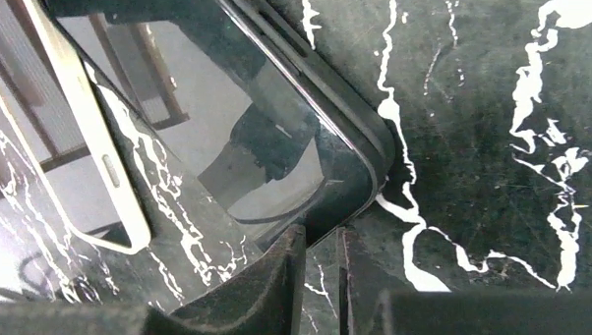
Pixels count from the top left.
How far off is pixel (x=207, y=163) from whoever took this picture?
It's 7.0 in away.
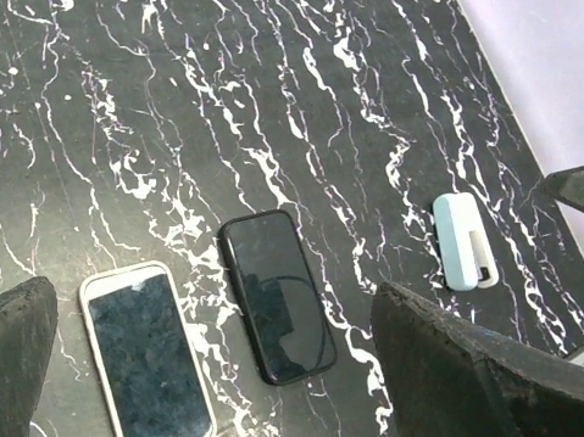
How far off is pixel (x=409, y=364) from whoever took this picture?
It's 4.8 in away.
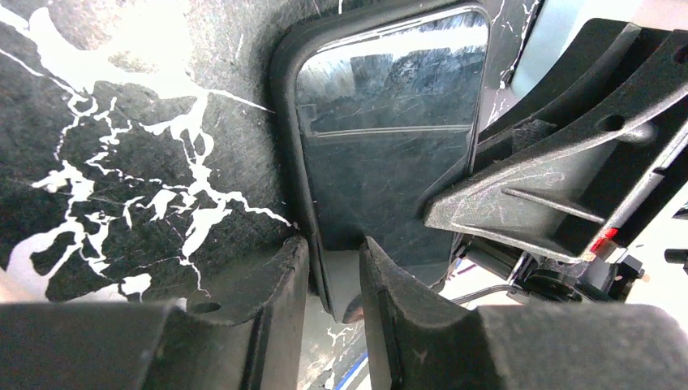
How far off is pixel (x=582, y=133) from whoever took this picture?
It's 5.5 in away.
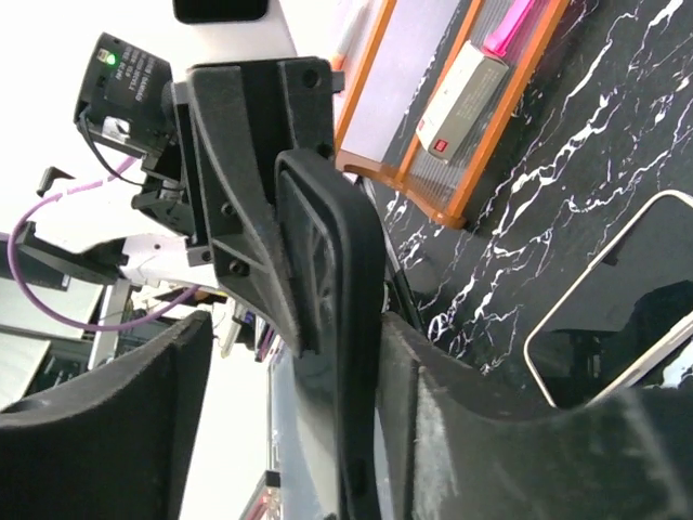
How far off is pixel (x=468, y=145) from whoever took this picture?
It's 20.1 in away.
